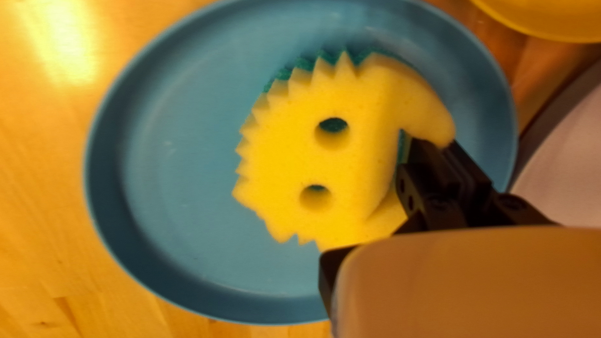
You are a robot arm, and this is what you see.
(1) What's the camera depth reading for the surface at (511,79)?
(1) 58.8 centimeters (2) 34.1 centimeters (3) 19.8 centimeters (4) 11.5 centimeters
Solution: 3
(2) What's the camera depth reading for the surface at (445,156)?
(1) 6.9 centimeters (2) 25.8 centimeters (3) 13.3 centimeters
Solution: 3
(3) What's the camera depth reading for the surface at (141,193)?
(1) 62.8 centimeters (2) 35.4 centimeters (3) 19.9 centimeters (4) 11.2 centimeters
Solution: 3
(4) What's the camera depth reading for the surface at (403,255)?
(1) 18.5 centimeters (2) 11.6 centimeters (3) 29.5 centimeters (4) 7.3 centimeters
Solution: 4
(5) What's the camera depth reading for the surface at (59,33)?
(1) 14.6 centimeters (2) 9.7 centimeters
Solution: 1
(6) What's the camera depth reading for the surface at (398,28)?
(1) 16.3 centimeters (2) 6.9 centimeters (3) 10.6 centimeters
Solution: 1
